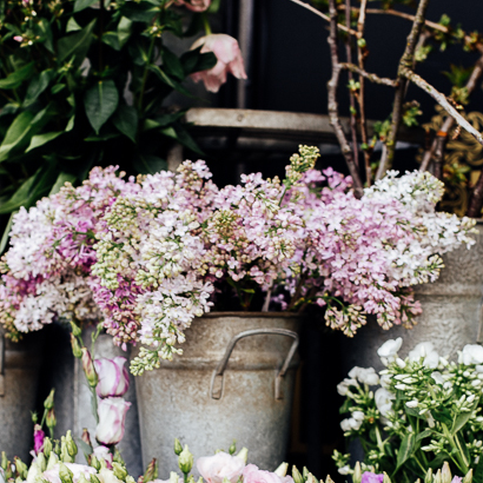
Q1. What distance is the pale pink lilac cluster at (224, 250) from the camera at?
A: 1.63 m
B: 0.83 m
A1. A

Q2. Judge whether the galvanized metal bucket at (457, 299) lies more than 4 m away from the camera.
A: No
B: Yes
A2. A

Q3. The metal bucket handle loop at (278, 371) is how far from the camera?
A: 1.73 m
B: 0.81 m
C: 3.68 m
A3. A

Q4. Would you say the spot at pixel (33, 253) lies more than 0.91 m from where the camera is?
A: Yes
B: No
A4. A

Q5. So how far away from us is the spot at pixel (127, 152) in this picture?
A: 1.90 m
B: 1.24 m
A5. A

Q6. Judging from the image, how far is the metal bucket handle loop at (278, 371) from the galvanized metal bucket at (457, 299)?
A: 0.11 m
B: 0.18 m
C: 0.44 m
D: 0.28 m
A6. D

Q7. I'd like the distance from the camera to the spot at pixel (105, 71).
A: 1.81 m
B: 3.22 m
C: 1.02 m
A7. A

